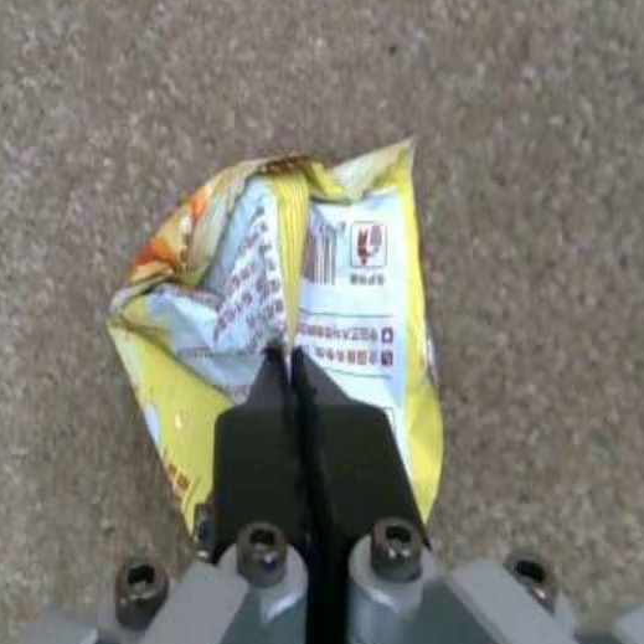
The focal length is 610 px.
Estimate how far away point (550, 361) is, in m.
0.13
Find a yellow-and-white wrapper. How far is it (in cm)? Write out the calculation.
Location: (290, 253)
Opposite edges: (122, 360), (425, 327)
Size in pixels = sqrt((425 - 122)^2 + (360 - 327)^2) = 305 px
True size: about 7.3 cm
Depth = focal length * true size / size in pixels = 610 * 7.3 / 305 = 14.6 cm
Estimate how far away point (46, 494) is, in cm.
16.5
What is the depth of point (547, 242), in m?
0.13
